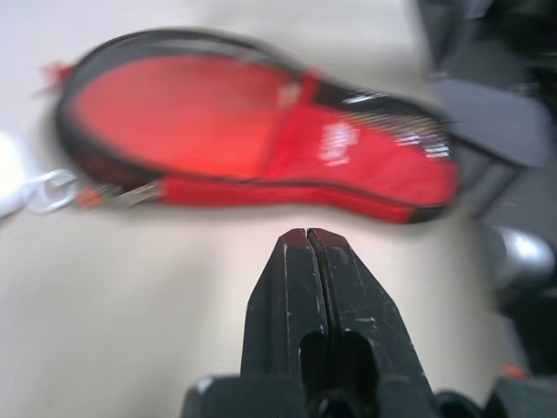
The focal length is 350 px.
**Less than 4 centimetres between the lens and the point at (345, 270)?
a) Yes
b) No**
b)

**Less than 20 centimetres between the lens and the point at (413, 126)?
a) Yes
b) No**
b)

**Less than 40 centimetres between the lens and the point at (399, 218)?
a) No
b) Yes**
b)

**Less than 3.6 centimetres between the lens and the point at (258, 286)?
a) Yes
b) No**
b)

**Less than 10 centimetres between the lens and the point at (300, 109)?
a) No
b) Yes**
a)

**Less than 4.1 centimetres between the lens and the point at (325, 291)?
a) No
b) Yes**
a)

